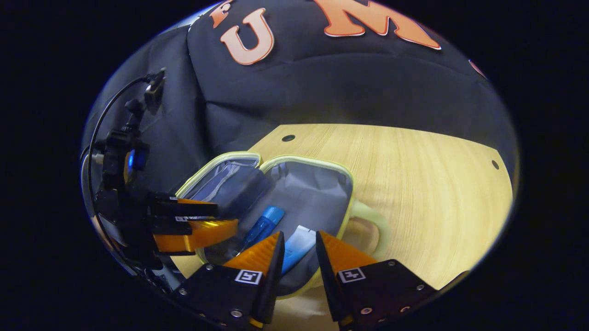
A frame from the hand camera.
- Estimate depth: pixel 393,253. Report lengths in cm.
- 17.0 centimetres
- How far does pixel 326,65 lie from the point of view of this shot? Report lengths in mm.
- 338 millimetres
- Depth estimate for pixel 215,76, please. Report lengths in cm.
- 49.3 centimetres
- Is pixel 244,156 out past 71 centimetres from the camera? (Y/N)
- N
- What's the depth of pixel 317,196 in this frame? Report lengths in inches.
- 11.6 inches
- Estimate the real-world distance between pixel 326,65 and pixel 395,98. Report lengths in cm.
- 23.7 centimetres
